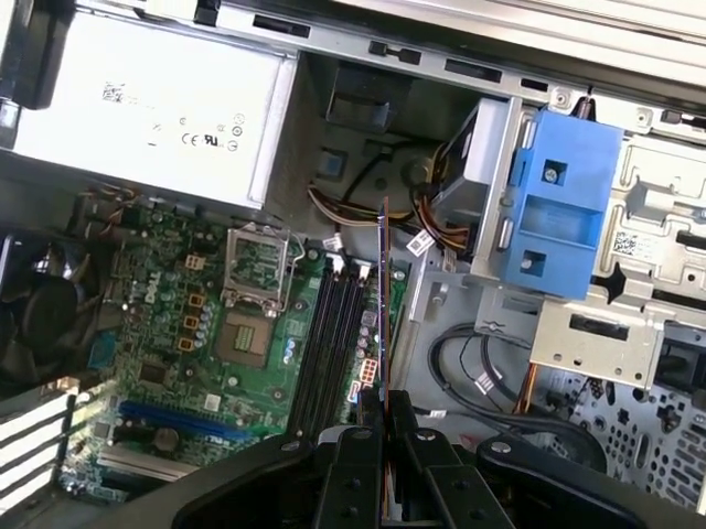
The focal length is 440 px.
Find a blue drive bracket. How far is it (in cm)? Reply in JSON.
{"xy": [557, 193], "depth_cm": 19.9}
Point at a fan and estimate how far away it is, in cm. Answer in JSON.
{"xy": [50, 289], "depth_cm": 25.6}
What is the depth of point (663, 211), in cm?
20.3
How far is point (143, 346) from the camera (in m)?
0.359
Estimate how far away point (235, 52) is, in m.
0.212
